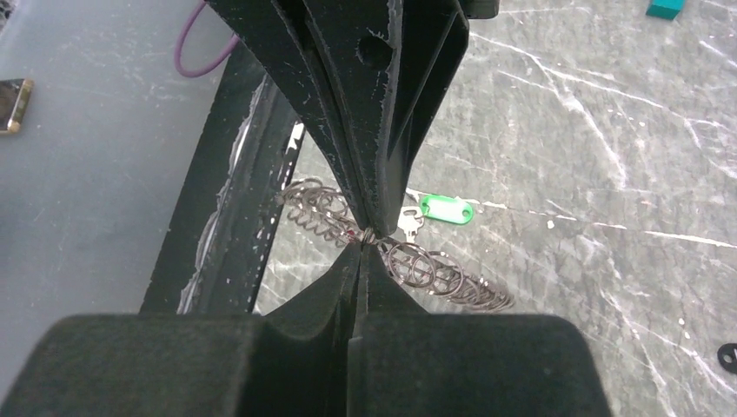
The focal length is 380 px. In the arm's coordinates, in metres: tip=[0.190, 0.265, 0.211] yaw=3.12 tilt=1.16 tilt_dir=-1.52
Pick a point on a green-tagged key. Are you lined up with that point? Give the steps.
Green-tagged key: pixel (446, 209)
Where the gripper would land, going straight down: (409, 290)
Offset right in the image ≈ 0.036 m
Offset up in the image ≈ 0.073 m
Image right, in the arm's axes = (cos(yaw), sin(yaw)) = (cos(3.12), sin(3.12)) = (-1.000, 0.022)
Image up, in the arm's axes = (-sin(yaw), cos(yaw)) = (-0.022, -1.000)
Move = offset right × image right + offset up × image up = 0.036 × (-1.000, 0.022) + 0.073 × (-0.022, -1.000) = (-0.038, -0.072) m
New position = tip + move = (0.190, 0.265) + (-0.038, -0.072) = (0.152, 0.193) m
Distance to move = √((-0.038)² + (-0.072)²) = 0.081 m
Lined up (within 0.02 m)? 0.081 ≥ 0.02, so no
